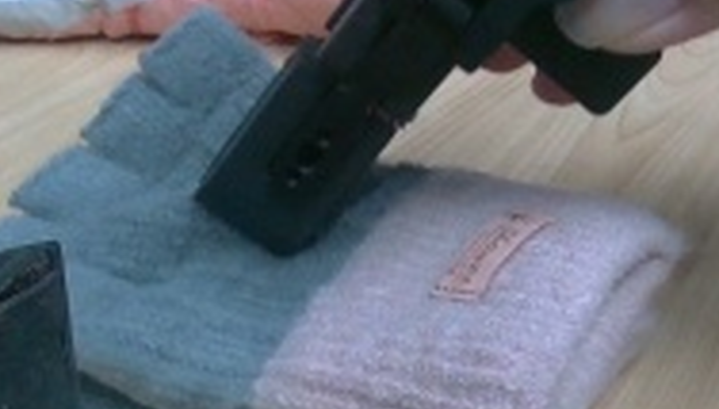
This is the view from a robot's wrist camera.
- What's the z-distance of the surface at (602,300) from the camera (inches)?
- approximately 5.8 in
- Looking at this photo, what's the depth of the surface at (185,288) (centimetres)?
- approximately 17.0 cm
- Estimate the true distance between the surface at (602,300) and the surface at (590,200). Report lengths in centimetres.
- approximately 2.8 cm
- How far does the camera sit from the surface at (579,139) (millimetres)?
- approximately 267 mm
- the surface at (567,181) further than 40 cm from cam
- no
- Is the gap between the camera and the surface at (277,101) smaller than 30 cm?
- yes
